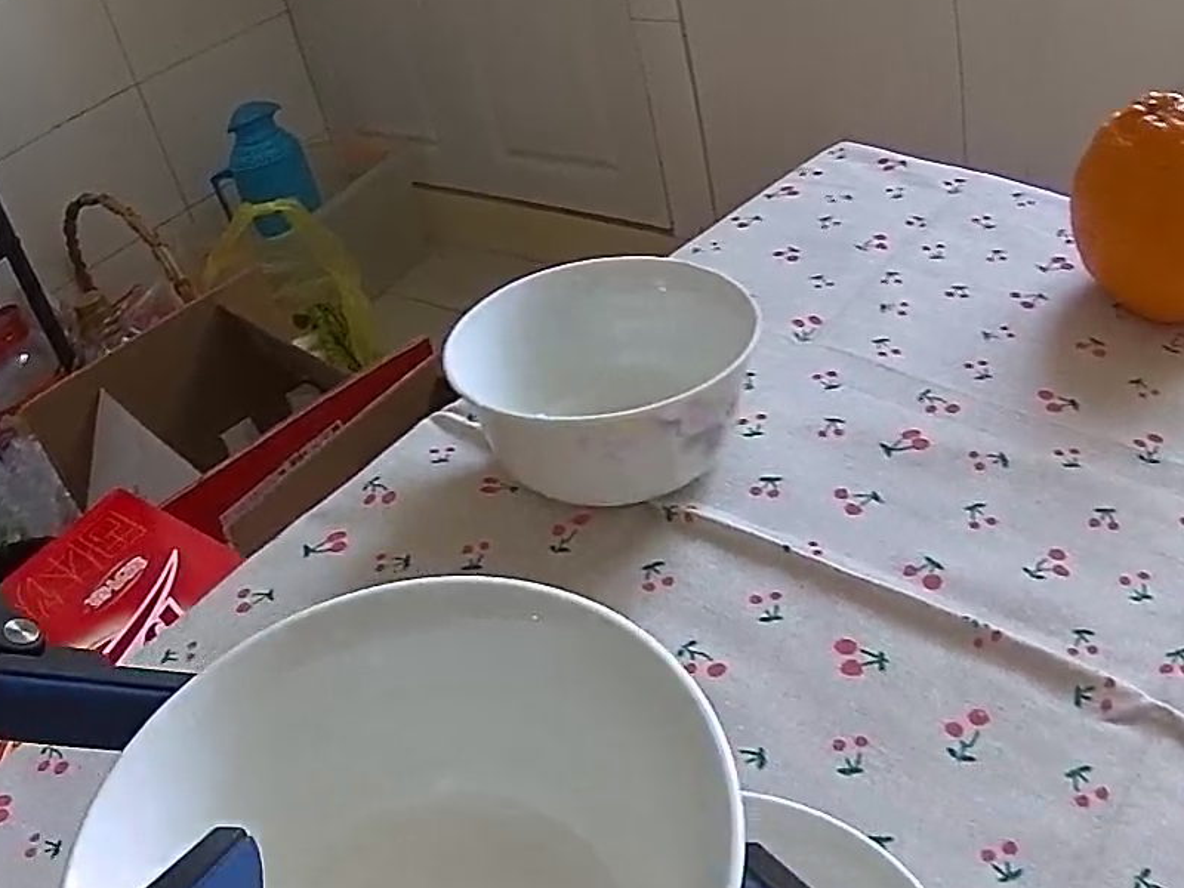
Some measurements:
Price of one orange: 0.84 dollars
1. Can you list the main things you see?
White cups, an orange, a patterned tablecloth, a blue jug, a cardboard box, a yellow plastic bag
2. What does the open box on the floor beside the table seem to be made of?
It seems to be made of cardboard.
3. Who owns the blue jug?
I can't tell from the photo.
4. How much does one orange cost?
One orange costs 0.84 dollars.
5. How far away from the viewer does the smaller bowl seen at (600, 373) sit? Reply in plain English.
The smaller bowl seen at (600, 373) sits 41.6 cm from the camera.
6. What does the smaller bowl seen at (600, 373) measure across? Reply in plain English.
The real width of the smaller bowl seen at (600, 373) is roughly 10.0 cm.
